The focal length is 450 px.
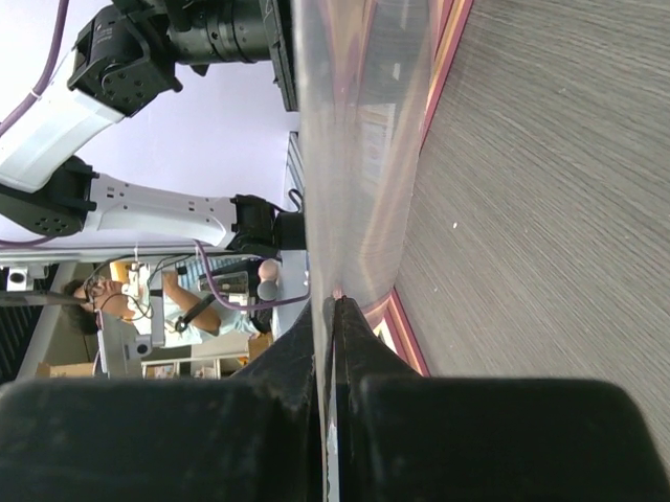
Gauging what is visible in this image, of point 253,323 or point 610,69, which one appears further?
point 253,323

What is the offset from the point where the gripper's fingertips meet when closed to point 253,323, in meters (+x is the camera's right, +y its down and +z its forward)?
(-0.335, 0.285, 1.739)

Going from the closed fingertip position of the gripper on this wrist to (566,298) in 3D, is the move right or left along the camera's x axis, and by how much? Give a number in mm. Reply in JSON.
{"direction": "right", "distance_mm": 128}

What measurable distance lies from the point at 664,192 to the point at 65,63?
0.47m

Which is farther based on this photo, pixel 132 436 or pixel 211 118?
pixel 211 118

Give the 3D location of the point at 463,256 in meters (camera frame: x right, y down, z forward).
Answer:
(0.098, 0.004, 0.345)

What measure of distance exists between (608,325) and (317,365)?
193 millimetres

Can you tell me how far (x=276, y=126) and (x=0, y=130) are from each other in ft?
1.84

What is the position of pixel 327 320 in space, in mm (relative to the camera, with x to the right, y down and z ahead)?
(-2, 18, 115)

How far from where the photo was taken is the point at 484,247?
31.9cm

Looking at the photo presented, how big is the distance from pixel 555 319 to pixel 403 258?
0.20 metres

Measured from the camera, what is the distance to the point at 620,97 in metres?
0.21

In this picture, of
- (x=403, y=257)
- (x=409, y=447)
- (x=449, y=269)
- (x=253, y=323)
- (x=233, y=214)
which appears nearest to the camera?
(x=409, y=447)

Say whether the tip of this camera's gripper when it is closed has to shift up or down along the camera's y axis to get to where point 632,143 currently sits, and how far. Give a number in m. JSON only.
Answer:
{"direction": "up", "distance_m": 0.067}

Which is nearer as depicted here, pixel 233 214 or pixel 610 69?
pixel 610 69

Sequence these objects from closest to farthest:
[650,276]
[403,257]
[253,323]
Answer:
1. [650,276]
2. [403,257]
3. [253,323]

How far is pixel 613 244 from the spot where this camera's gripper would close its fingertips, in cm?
15.3

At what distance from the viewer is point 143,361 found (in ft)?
3.63

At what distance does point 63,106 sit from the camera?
42.1 cm

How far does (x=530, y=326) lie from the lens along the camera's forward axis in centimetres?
27.5

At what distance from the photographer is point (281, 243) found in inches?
28.63

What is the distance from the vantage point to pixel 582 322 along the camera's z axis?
0.774 feet

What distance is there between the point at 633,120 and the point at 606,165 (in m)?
0.02

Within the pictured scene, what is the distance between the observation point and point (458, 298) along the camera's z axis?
353 millimetres

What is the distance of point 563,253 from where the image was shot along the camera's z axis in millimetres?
247

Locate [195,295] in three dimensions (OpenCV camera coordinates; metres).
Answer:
(-0.534, 0.171, 1.741)

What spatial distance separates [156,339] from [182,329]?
0.67 m
